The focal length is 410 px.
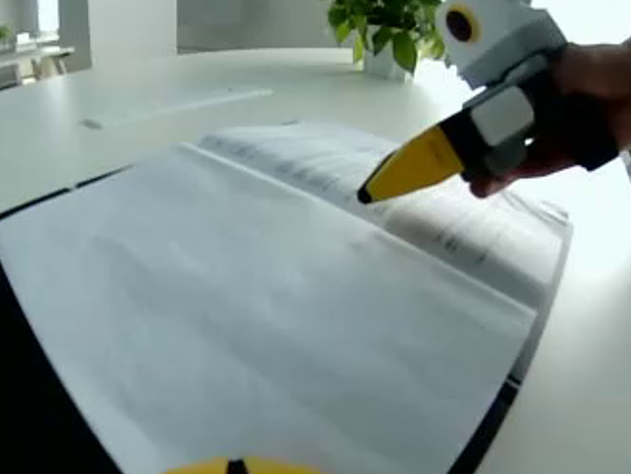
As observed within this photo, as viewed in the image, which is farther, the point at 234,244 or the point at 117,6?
the point at 117,6

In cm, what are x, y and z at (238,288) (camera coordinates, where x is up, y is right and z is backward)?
(-2.5, -3.6, -18.8)

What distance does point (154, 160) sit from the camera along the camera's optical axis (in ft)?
1.009

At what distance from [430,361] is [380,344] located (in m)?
0.023

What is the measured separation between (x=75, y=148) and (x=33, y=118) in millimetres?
213

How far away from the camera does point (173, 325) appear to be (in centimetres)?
16.2

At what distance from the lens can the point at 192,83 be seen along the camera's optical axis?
649 mm

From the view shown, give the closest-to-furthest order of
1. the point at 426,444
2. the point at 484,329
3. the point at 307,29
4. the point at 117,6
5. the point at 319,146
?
the point at 426,444
the point at 484,329
the point at 319,146
the point at 117,6
the point at 307,29

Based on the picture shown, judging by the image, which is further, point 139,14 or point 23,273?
point 139,14

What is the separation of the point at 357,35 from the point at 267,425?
888 mm

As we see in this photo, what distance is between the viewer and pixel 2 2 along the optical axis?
14.639 ft

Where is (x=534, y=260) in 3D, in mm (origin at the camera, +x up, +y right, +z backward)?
(-12, 145, -237)

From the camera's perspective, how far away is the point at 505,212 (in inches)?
11.61

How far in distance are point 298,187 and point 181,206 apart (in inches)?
3.14

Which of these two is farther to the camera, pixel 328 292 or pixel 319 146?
pixel 319 146

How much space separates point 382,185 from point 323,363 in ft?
0.297

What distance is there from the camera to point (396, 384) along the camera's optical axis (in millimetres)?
150

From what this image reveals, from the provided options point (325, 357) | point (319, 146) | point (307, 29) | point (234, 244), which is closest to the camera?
point (325, 357)

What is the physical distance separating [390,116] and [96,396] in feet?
1.703

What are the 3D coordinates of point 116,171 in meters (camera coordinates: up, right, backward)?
(0.058, -0.164, -0.304)

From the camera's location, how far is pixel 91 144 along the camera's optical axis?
0.356 meters

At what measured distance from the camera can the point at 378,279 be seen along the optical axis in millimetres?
204

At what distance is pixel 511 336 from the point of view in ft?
0.585
